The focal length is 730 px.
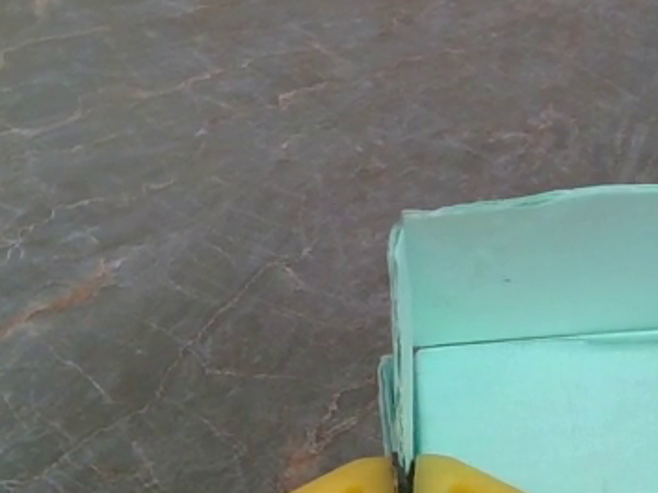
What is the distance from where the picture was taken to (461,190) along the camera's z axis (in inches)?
12.83

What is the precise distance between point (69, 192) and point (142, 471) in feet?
0.430

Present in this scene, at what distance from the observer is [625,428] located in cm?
10.3

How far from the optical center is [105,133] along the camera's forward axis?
329mm

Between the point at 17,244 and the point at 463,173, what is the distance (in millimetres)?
187

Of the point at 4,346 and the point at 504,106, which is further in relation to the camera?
the point at 504,106

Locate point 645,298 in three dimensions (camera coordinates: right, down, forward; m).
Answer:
(0.048, 0.008, 0.106)

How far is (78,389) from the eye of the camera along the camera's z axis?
0.227m

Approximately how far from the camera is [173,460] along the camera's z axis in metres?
0.212

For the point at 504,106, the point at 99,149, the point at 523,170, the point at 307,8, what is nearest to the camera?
the point at 99,149

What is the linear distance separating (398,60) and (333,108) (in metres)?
0.074

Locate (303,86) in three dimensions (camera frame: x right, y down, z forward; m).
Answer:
(-0.012, -0.083, 0.382)

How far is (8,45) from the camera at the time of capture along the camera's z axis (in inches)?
14.90

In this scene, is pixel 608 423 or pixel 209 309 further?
pixel 209 309

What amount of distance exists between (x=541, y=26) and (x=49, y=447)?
40.3 centimetres

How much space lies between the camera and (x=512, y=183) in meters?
0.335

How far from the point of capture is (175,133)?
0.335 meters

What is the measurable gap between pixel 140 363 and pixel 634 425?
6.66 inches

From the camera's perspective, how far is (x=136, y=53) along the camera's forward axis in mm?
387

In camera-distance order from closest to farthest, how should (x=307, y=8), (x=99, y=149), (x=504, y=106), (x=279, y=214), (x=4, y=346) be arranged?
(x=4, y=346) → (x=279, y=214) → (x=99, y=149) → (x=504, y=106) → (x=307, y=8)

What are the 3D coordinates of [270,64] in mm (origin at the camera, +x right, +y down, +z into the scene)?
(-31, -98, 395)

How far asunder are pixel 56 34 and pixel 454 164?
0.220m

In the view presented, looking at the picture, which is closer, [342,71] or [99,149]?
[99,149]
